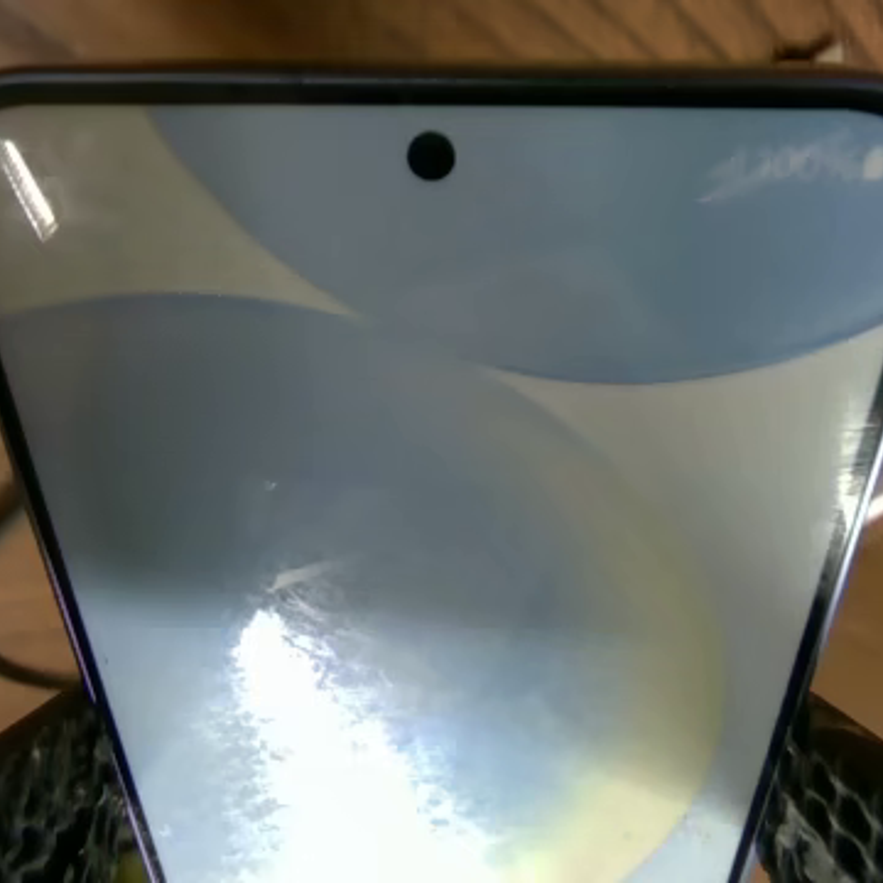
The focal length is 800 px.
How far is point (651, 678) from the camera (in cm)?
8.3
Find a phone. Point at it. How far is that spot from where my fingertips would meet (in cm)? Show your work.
Where the fingertips would meet: at (449, 725), depth: about 9.5 cm
Phone: at (447, 339), depth: about 6.5 cm
Forward = object depth - fingertip depth = 6.5 - 9.5 = -3.0 cm
Right of the fingertips: about 0.0 cm
Down from the fingertips: about -4.2 cm
Straight-line distance = sqrt(forward^2 + right^2 + down^2) = sqrt((-3.0)^2 + 0.0^2 + (-4.2)^2) = 5.2 cm
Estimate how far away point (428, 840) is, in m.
0.097
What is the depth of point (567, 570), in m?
0.077
